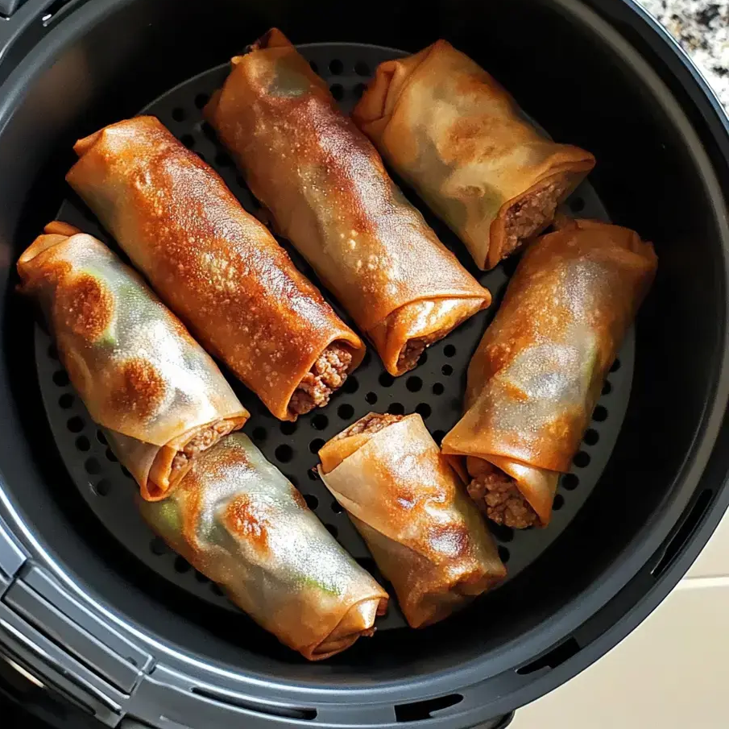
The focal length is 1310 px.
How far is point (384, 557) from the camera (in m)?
0.37
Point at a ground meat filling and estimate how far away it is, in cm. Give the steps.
Pixel: (529, 216)
Edges: (499, 257), (561, 177)
Size in the image = sqrt((561 - 499)^2 + (257 - 177)^2) = 101 px
True size: about 2.9 cm
Distance from the camera = focal length * true size / size in the image = 1310 * 2.9 / 101 = 37.6 cm
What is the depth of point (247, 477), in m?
0.37
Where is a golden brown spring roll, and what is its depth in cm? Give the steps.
Pixel: (341, 205)
Edges: (234, 59), (440, 338)
Size in the image = sqrt((440 - 234)^2 + (338 - 59)^2) = 347 px
True size: about 10.0 cm
Distance from the camera = focal length * true size / size in the image = 1310 * 10.0 / 347 = 37.8 cm
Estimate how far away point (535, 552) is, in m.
0.38
